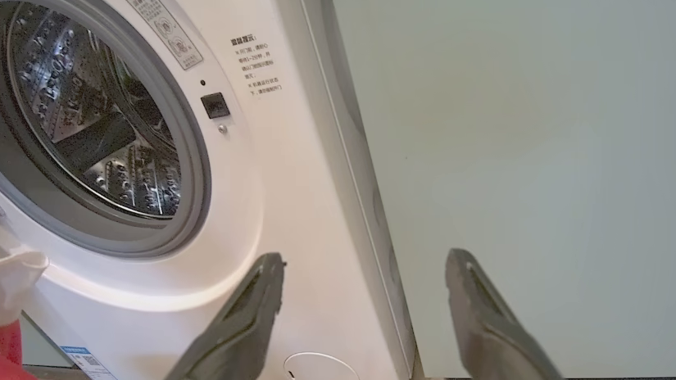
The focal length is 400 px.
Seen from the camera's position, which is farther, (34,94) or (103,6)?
(34,94)

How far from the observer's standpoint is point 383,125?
1.123 feet

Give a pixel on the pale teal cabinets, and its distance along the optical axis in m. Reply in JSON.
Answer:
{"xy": [575, 107], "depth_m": 0.299}

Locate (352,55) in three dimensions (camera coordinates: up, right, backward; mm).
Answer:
(106, 12, -316)

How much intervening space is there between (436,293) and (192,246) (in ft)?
0.985

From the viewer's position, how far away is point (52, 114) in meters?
0.610

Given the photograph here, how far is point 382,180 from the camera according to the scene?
37.1 centimetres

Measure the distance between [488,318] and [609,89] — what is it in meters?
0.294

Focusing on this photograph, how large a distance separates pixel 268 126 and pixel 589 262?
1.090ft

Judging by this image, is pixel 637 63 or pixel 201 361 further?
pixel 637 63

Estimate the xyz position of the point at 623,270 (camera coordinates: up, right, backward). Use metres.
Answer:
(-0.079, 0.279, -0.367)

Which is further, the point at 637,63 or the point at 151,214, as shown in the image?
the point at 151,214

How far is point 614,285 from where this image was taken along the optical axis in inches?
14.87

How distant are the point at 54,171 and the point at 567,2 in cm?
64.7

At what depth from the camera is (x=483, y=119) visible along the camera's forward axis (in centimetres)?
32.0

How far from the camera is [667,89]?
0.278m

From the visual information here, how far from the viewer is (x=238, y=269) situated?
49.1 centimetres

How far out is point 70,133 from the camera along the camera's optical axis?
633 mm
